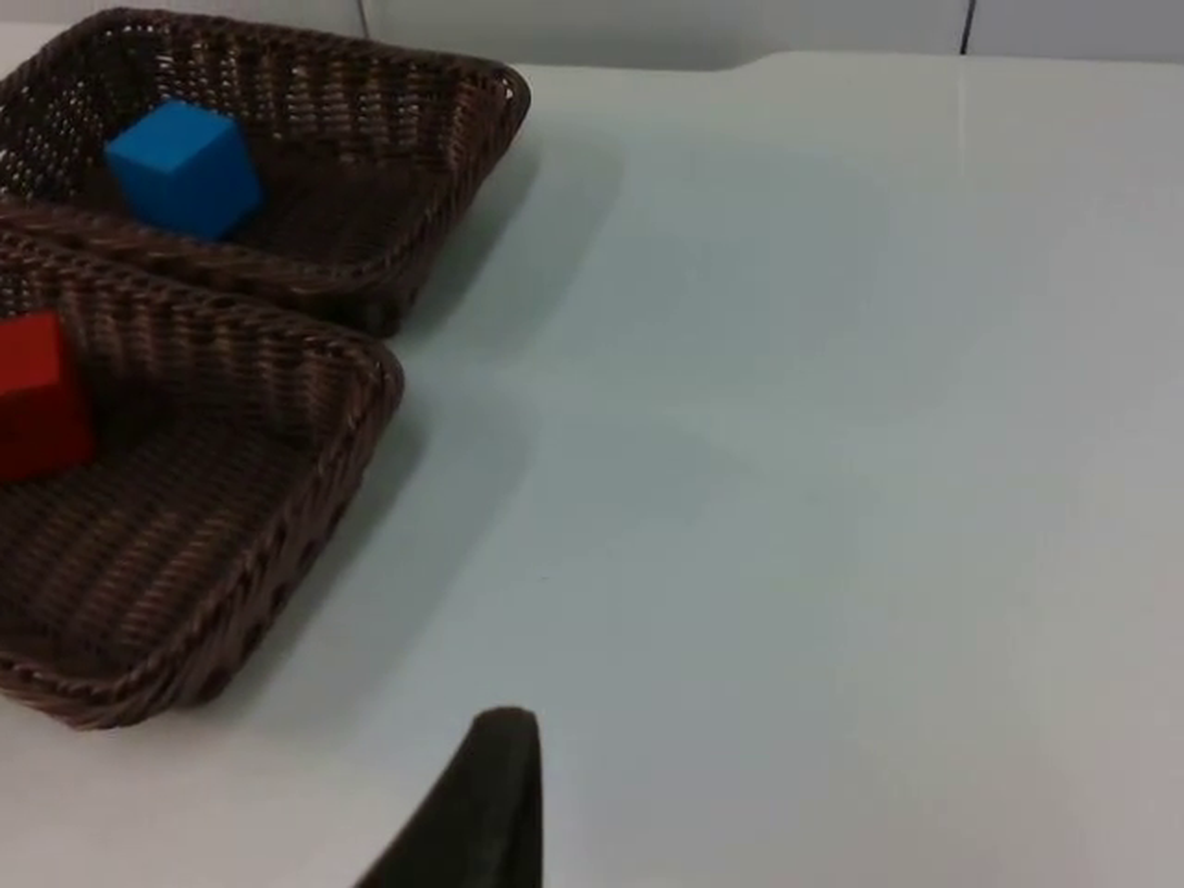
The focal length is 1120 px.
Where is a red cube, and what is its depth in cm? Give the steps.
Pixel: (37, 398)
Opposite edges: (47, 311), (47, 472)
Span in the image = 472 - 311 = 161 px
Physical span: about 7.2 cm
Depth = focal length * physical span / span in the image = 1120 * 7.2 / 161 = 50.1 cm
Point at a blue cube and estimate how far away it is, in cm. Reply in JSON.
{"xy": [182, 167], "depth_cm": 57.1}
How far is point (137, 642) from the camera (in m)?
0.45
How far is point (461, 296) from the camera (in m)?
0.60
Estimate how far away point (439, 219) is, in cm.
54.5
